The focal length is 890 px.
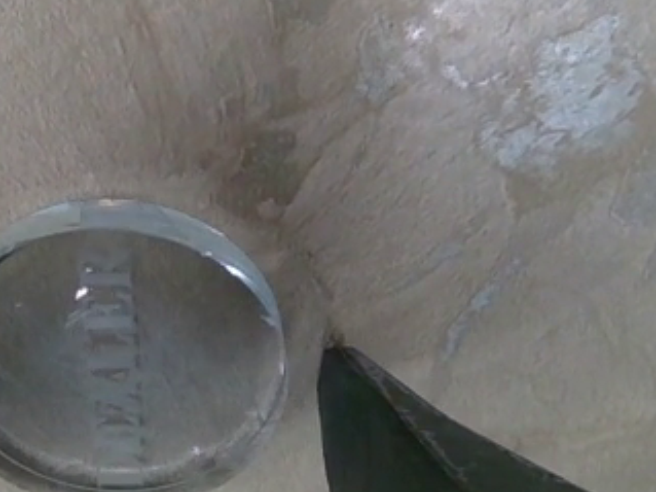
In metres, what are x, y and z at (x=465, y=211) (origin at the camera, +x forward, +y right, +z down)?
(0.144, 0.021, -0.006)

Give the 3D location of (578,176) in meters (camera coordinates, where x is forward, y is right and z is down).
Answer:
(0.144, 0.037, -0.011)

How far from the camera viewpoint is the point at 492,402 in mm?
164

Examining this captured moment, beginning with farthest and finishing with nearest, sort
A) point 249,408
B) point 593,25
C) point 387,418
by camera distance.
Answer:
1. point 249,408
2. point 593,25
3. point 387,418

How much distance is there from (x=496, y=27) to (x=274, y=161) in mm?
37

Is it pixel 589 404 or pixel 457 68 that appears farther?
pixel 589 404

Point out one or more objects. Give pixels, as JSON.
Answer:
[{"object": "clear disc", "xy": [110, 344]}]

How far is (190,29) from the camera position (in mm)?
123

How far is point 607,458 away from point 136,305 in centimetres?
9.2

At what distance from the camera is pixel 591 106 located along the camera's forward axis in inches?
5.43

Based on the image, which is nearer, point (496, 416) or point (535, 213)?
point (535, 213)

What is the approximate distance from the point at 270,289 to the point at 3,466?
58 mm

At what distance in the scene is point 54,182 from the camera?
13.2 cm

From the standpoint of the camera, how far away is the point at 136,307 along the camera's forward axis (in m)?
0.14

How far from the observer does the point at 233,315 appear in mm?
143

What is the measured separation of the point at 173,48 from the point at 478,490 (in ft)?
0.24

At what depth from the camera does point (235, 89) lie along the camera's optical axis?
0.13m

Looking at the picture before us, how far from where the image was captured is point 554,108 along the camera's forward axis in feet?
0.45
